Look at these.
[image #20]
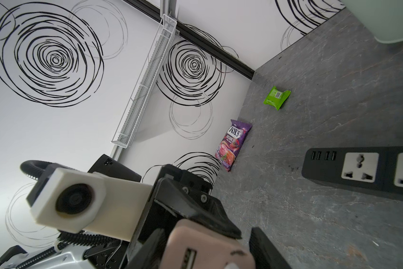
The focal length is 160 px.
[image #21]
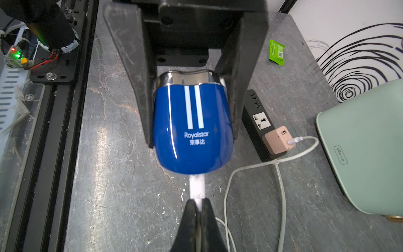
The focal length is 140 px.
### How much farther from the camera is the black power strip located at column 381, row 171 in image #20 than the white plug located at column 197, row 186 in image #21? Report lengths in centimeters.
8.7 cm.

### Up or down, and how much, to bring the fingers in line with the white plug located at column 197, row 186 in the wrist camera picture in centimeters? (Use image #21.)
1.5 cm up.

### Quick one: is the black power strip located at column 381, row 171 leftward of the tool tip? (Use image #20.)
No.

